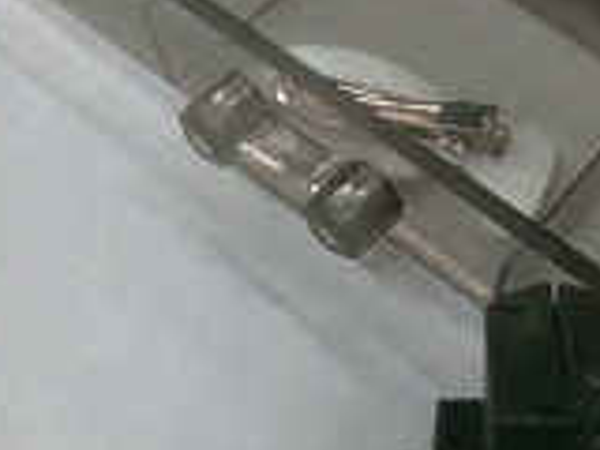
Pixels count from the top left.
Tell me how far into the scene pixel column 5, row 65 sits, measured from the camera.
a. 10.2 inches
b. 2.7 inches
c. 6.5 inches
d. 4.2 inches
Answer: c.
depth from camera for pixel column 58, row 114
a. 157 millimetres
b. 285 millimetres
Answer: a.
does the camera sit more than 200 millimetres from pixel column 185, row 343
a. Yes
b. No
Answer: b.
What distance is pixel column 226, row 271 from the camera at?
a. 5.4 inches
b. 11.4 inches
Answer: a.
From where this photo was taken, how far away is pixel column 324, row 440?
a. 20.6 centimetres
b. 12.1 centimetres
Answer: b.
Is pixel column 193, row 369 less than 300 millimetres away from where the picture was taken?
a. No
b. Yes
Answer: b.
